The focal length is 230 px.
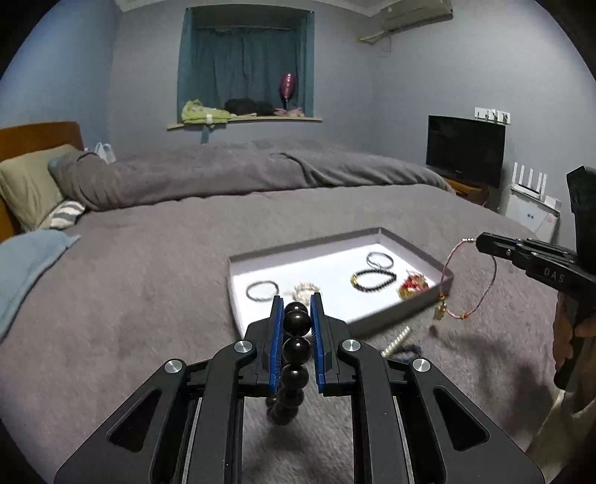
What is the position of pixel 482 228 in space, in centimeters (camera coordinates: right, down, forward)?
(53.0, -5.0, 49.9)

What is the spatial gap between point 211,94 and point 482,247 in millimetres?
2985

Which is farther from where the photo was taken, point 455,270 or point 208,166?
point 208,166

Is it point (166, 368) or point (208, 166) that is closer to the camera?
point (166, 368)

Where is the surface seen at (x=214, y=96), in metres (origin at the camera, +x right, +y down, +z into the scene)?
(-1.015, -1.821, 2.229)

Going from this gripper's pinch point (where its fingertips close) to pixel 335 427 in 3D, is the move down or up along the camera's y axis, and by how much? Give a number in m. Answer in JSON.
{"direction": "down", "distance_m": 0.112}

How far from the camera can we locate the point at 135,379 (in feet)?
0.550

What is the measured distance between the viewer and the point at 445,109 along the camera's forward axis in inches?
53.87

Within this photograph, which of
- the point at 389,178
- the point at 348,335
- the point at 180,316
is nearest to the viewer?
the point at 348,335

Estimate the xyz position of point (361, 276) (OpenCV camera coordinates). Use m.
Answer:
(0.098, 0.046, 0.345)

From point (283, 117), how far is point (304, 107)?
0.280 m

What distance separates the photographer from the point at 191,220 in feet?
1.852

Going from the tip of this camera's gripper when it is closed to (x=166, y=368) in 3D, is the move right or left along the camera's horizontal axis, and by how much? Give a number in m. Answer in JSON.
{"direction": "left", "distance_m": 0.046}

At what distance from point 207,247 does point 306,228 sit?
217 mm

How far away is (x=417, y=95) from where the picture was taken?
1.604 meters

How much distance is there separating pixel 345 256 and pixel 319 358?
336mm

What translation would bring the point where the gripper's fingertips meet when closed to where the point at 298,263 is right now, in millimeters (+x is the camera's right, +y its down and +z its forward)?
(2, -7, 254)

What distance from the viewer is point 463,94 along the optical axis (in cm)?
113.7

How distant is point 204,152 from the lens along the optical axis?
3.613 ft

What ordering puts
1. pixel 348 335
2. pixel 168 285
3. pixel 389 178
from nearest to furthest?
pixel 348 335
pixel 168 285
pixel 389 178

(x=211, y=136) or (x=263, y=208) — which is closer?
(x=263, y=208)

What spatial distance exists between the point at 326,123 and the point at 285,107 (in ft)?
2.224

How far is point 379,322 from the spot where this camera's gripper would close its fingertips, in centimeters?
14.7

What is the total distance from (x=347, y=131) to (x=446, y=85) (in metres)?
1.327

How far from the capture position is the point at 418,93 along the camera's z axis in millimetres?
1589

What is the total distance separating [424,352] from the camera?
0.204 metres

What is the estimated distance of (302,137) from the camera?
230.3cm
